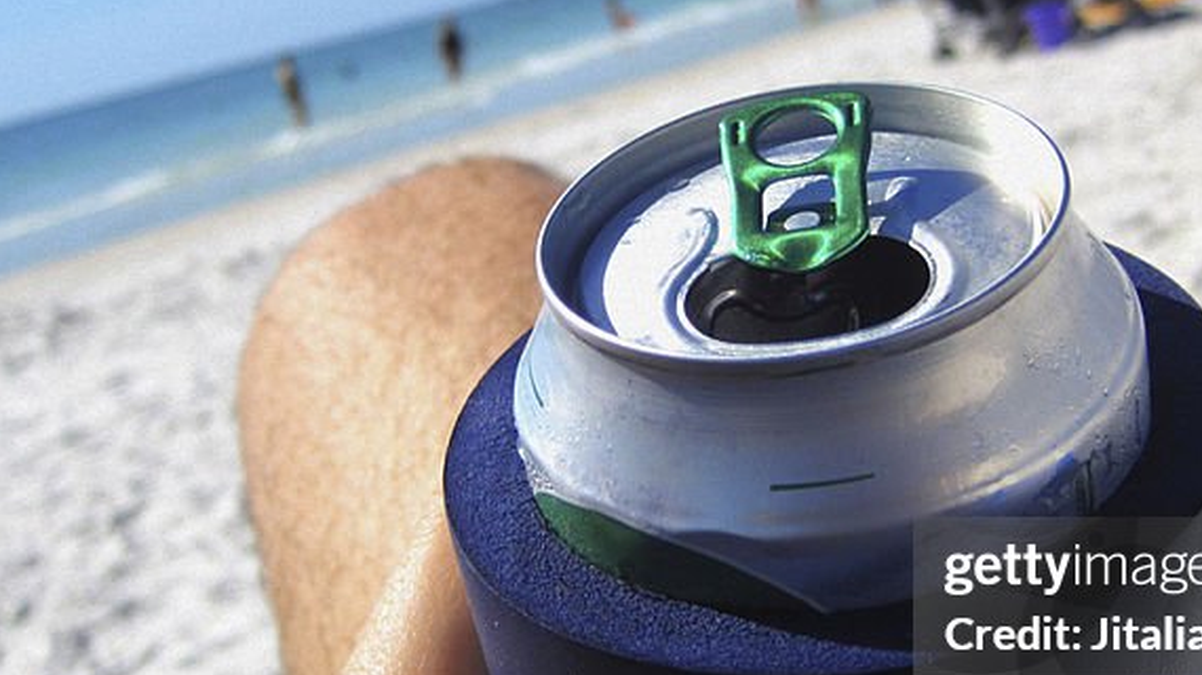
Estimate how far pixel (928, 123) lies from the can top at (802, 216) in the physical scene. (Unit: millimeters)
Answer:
approx 18 millimeters
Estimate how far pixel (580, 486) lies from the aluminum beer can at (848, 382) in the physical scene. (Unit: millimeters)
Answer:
approx 29 millimeters
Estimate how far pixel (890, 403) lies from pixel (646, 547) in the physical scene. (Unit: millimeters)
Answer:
approx 28 millimeters
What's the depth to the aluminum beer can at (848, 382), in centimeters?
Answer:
About 17.5 centimeters from the camera.
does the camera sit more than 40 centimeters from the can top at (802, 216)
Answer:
No.
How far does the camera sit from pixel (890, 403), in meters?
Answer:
It's 0.175 meters away.
